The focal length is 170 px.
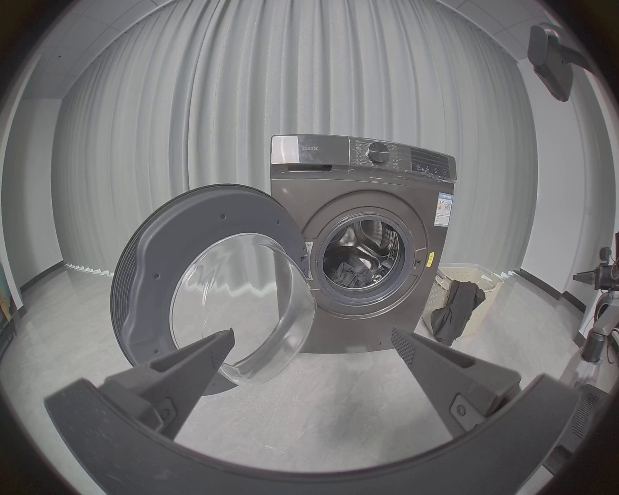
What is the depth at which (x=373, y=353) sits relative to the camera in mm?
680

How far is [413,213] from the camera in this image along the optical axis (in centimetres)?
47.5

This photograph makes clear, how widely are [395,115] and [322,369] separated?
1489mm

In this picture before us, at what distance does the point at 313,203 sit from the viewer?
18.50 inches

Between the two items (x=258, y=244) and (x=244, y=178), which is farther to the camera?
(x=244, y=178)

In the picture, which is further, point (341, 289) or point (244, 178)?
point (244, 178)

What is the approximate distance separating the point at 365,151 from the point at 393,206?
0.601 ft

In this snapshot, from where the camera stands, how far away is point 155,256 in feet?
0.548

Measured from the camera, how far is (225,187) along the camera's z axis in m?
0.249

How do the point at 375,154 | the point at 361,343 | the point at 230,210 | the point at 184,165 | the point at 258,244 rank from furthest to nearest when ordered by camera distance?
the point at 184,165, the point at 361,343, the point at 375,154, the point at 258,244, the point at 230,210

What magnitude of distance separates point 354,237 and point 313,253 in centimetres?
35.7

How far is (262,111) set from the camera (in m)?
0.795

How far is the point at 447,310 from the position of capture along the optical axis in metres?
0.605

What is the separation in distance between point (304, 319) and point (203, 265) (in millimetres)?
253

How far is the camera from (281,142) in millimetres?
412

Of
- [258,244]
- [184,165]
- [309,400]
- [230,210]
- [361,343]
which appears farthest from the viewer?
[184,165]

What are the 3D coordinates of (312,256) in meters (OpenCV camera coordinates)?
(0.007, 0.030, 0.530)

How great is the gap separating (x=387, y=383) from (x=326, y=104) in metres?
1.441

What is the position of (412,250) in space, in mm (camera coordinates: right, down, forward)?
(350, 11, 518)

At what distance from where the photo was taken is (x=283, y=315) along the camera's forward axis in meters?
0.434

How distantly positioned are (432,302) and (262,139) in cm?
134.7

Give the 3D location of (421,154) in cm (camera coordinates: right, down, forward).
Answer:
(33.9, -28.1, 41.0)

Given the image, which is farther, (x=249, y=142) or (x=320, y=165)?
(x=249, y=142)
